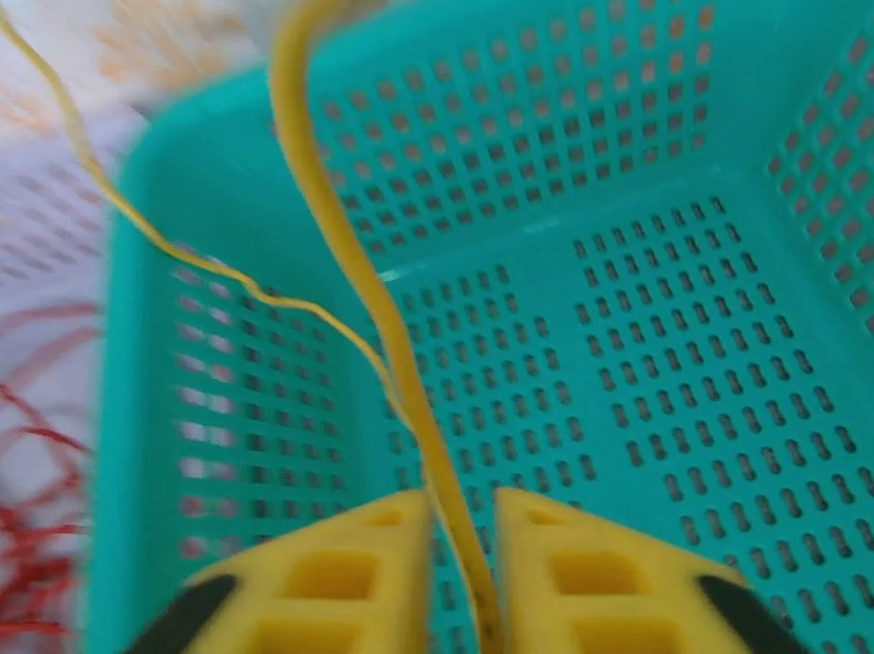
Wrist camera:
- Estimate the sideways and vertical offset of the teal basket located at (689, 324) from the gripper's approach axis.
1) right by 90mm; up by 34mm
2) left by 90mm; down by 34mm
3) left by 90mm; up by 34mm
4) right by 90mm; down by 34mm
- 4
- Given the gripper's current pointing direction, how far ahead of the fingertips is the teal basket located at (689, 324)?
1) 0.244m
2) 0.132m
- 2
